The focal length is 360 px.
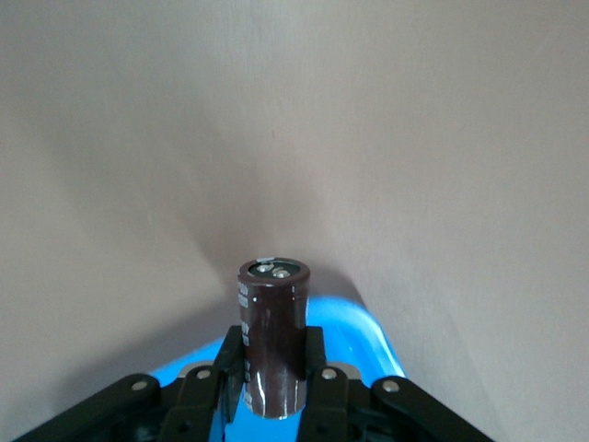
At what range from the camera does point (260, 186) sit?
0.209m

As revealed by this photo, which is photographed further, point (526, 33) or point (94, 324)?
point (94, 324)

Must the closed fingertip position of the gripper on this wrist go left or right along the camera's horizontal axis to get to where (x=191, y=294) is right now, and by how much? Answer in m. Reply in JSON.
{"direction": "left", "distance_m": 0.055}

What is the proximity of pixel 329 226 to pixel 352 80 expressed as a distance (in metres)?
0.084

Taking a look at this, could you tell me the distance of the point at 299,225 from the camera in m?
0.213

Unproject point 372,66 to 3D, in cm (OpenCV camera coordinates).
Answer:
(4.2, -8.8, 19.8)

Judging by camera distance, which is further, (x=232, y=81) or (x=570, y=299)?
(x=570, y=299)

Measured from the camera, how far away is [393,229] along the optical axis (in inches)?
8.39

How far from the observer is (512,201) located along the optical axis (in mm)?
210

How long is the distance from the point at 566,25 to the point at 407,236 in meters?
0.143

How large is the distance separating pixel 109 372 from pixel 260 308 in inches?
6.16

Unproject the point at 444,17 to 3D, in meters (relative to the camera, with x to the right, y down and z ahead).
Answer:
(0.081, -0.113, 0.194)

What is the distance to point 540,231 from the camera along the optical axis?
21.3 cm

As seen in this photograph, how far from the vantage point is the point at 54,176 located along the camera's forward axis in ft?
0.684

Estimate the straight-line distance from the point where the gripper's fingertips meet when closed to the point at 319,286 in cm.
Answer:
6.5

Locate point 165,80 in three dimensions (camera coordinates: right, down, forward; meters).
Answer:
(-0.074, -0.081, 0.200)

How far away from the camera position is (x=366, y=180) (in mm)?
208

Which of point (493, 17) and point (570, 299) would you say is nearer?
point (493, 17)

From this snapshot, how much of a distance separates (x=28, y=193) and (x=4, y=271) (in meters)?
0.052

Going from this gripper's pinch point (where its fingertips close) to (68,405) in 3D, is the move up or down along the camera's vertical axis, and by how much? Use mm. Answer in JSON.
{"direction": "down", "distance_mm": 57}

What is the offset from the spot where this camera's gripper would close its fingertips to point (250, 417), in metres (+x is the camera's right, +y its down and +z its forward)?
(-0.020, 0.064, 0.068)

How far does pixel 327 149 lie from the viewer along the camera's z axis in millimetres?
206

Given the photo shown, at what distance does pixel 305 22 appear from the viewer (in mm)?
194

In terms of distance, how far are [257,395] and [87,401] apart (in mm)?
66

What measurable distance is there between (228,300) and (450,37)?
0.652ft
